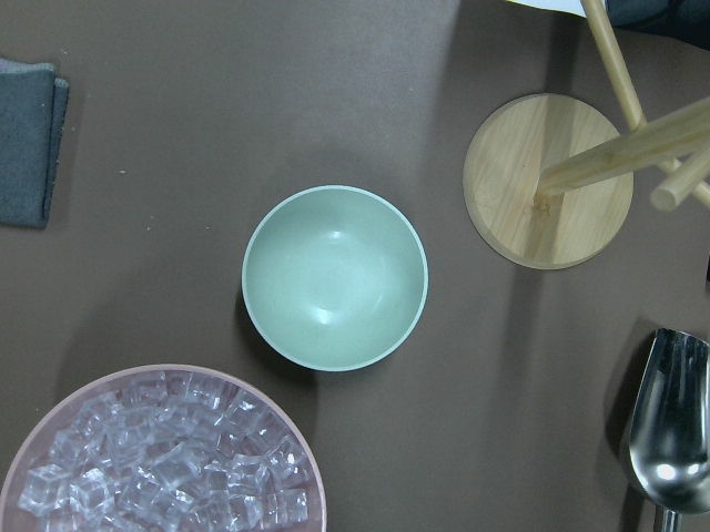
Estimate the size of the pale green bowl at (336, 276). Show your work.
Physical size ≈ 13.3 cm
Opposite edges: (269, 343), (399, 213)
Apparent size = √((399 - 269)² + (343 - 213)²) = 184 px
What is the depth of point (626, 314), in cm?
44.9
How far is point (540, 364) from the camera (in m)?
0.44
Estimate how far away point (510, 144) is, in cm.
43.2
